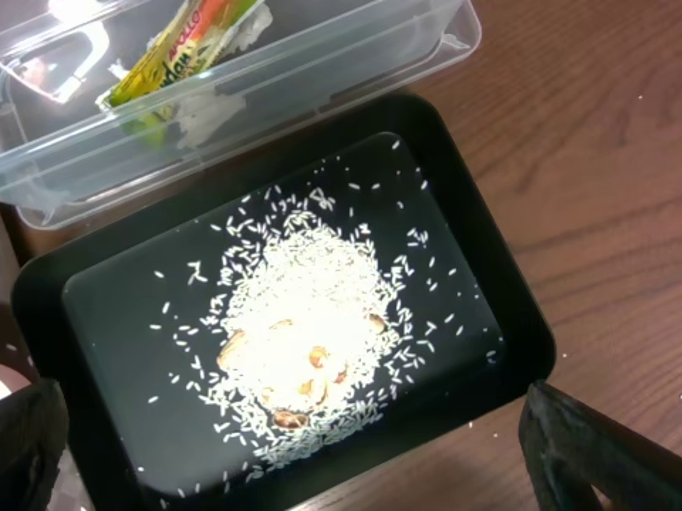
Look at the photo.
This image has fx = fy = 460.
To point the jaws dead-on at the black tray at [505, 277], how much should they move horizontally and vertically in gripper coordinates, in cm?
You'd move 12.7 centimeters right and 5.4 centimeters down.
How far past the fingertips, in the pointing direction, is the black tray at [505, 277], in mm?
170 millimeters from the fingertips.
